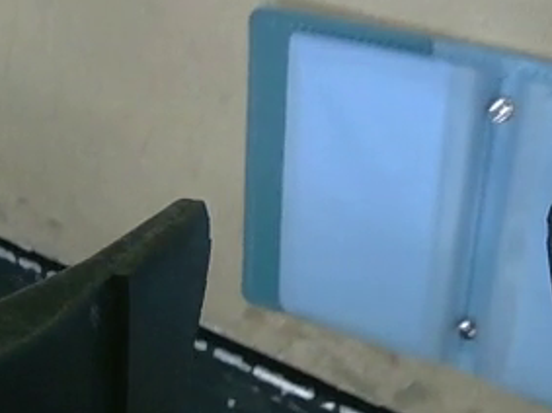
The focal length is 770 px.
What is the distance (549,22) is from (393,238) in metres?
0.083

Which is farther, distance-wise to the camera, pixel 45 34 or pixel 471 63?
pixel 45 34

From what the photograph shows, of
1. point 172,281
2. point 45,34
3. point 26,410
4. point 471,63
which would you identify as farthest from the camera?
point 45,34

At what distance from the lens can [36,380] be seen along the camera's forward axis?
84 millimetres

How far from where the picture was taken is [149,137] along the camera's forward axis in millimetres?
286

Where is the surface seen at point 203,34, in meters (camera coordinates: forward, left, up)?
(0.253, 0.023, 0.057)

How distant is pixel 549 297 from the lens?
0.214 meters

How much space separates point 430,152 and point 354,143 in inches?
0.98

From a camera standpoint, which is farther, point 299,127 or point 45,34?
point 45,34

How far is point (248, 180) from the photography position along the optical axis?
0.866 feet

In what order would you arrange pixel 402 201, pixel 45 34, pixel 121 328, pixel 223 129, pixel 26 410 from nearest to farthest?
pixel 26 410 → pixel 121 328 → pixel 402 201 → pixel 223 129 → pixel 45 34

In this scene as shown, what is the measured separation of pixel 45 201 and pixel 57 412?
0.844ft

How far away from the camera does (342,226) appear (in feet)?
0.807

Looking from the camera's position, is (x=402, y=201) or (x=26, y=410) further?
(x=402, y=201)

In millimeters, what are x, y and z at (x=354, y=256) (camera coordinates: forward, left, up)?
(248, -25, -16)

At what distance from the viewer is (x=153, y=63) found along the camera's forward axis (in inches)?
10.68

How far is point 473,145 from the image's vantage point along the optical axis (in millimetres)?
210

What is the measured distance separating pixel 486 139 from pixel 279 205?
0.260 feet

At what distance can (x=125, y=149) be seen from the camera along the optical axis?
0.967 ft

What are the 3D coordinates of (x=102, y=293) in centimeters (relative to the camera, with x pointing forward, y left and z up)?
(10.3, 2.2, -1.1)

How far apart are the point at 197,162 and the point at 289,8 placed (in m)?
0.071

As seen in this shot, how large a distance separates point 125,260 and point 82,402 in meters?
0.025

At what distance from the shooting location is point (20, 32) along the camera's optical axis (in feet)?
0.997
